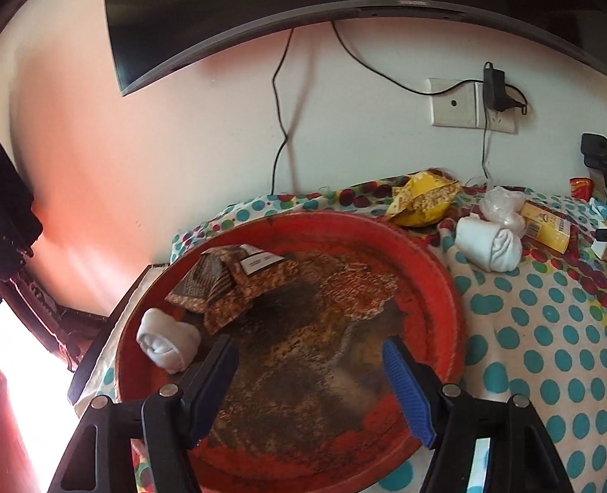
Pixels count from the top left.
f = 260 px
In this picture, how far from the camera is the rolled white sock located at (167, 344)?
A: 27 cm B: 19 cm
B: 19 cm
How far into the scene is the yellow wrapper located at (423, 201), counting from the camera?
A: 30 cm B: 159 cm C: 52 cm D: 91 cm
A: 30 cm
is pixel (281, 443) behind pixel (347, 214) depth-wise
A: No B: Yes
A: No
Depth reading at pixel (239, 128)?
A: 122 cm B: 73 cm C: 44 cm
C: 44 cm
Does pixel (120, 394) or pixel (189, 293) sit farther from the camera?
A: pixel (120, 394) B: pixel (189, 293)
B: pixel (189, 293)
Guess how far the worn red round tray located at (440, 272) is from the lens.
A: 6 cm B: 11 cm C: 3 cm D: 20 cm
D: 20 cm
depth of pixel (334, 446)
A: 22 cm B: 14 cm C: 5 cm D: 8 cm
B: 14 cm
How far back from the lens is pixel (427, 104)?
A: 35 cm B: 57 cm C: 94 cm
A: 35 cm
